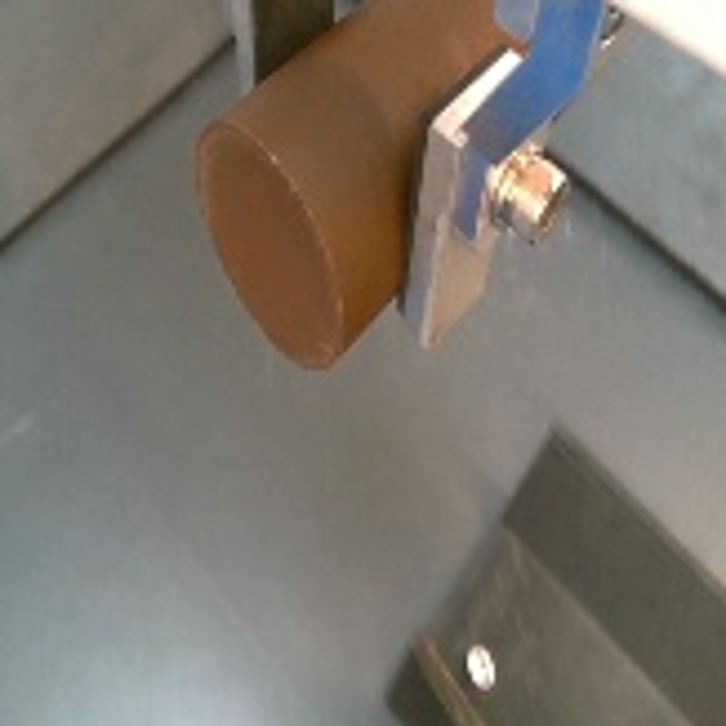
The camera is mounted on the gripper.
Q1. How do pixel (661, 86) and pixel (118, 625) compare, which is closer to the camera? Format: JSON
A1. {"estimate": "pixel (118, 625)"}

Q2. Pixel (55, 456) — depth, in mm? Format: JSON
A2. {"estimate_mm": 308}

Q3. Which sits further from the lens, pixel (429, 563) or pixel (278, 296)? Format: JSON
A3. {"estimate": "pixel (429, 563)"}

